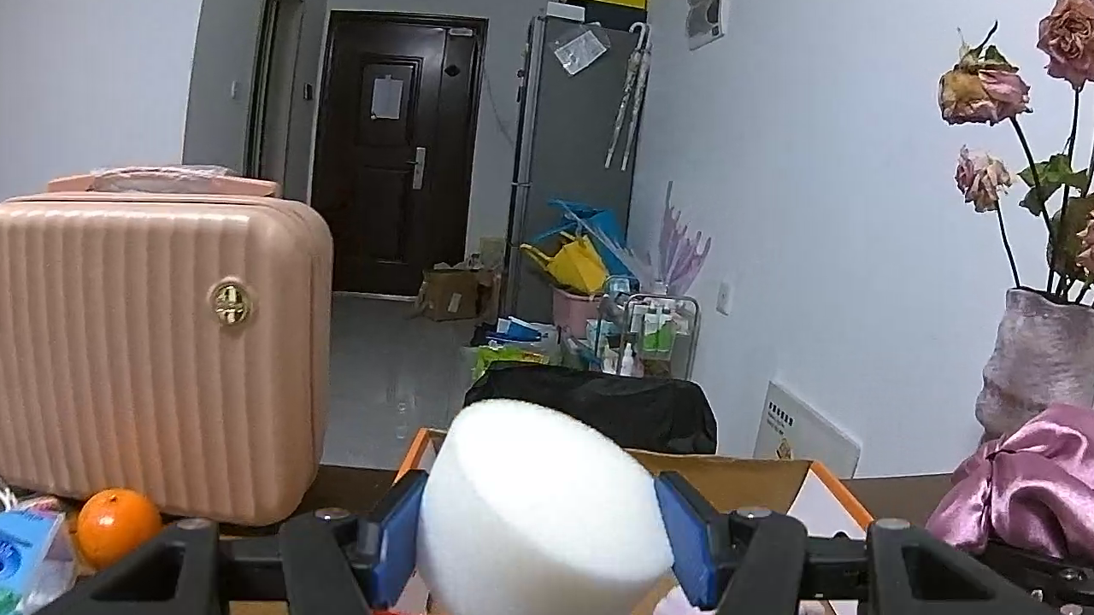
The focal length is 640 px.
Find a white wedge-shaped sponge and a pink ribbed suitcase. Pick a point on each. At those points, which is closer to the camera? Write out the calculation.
White wedge-shaped sponge: pixel (542, 538), depth ≈ 11.5 cm
Pink ribbed suitcase: pixel (148, 341), depth ≈ 36.8 cm
Compare the depths: 11.5 < 36.8
Closer to the camera: white wedge-shaped sponge
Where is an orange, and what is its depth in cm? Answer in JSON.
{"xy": [114, 523], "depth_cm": 32.8}
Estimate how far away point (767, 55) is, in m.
1.63
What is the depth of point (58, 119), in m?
2.07
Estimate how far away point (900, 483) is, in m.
0.62
